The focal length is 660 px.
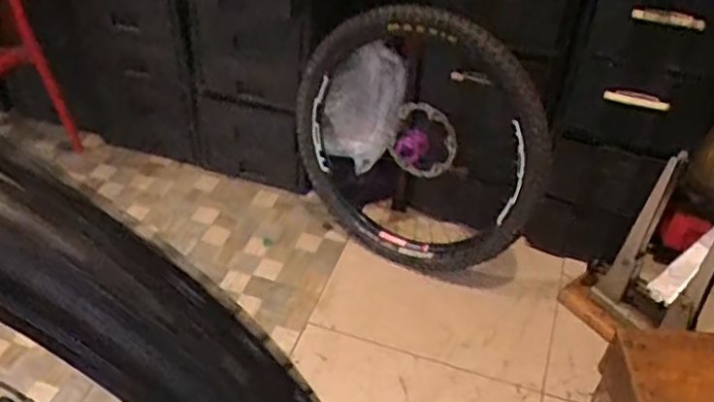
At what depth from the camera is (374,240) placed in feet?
6.05

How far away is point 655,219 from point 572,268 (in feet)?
1.21

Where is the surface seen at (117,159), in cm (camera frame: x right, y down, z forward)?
(-77.8, -13.4, 216.3)

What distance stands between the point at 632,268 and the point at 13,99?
189.7 cm

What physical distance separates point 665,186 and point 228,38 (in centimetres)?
115.8

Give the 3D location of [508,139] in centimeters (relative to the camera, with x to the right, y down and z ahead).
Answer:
(38.1, -15.5, 166.8)

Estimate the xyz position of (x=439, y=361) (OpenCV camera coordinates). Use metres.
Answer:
(0.199, 0.386, 1.598)

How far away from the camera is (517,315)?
1.68 meters

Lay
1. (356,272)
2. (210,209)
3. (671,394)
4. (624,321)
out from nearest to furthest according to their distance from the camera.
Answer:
(671,394)
(624,321)
(356,272)
(210,209)

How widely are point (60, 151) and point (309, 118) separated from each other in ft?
2.90

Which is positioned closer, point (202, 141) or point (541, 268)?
point (541, 268)

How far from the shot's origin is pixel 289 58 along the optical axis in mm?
1847

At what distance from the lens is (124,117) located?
6.982ft

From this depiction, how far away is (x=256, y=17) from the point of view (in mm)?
1748

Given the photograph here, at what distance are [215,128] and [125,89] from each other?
11.93 inches

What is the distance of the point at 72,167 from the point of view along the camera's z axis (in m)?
2.13

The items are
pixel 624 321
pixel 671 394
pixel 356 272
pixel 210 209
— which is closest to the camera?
pixel 671 394

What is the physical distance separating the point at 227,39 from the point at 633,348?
127.9 centimetres

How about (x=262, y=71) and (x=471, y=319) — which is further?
(x=262, y=71)

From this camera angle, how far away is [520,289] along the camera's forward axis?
1.75 m

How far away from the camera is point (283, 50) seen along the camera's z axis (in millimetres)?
1816

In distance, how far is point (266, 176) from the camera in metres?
2.15

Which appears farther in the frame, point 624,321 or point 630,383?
point 624,321
